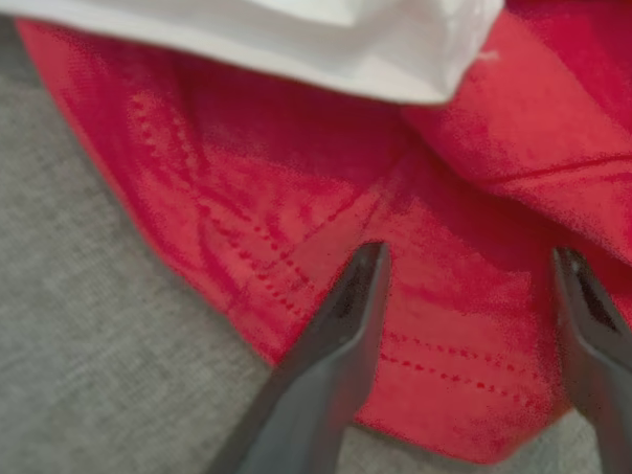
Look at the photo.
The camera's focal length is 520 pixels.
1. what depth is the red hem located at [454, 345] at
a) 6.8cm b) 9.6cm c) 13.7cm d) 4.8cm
b)
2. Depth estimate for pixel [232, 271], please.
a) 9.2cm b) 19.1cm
a)
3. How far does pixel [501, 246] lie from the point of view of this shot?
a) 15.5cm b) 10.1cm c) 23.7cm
b)
